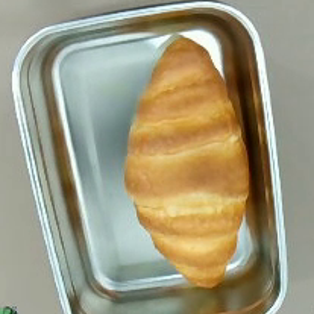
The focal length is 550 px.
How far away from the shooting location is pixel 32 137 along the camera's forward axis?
304 millimetres

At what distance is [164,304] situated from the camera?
34.1 cm

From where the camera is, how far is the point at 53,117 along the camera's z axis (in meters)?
0.326

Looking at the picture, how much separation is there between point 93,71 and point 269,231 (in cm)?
13.9

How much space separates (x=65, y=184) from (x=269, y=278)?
0.444 ft

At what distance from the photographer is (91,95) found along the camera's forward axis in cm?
32.4

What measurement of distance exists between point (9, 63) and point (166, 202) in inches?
4.98

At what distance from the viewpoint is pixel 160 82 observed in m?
0.297

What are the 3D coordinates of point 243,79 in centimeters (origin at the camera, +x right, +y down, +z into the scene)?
(4.7, -4.2, 29.8)

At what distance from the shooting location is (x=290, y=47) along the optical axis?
0.317m

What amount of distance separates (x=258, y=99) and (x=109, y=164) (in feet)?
0.341

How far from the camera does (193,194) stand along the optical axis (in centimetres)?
29.0

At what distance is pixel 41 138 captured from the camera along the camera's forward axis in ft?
1.035

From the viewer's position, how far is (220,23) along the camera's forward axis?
303 millimetres

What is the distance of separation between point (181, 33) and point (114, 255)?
146 millimetres

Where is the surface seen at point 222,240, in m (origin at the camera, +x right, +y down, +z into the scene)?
(0.037, 0.047, 0.305)

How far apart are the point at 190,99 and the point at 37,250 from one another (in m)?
0.147

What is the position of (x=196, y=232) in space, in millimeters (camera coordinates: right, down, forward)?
(22, 42, 302)
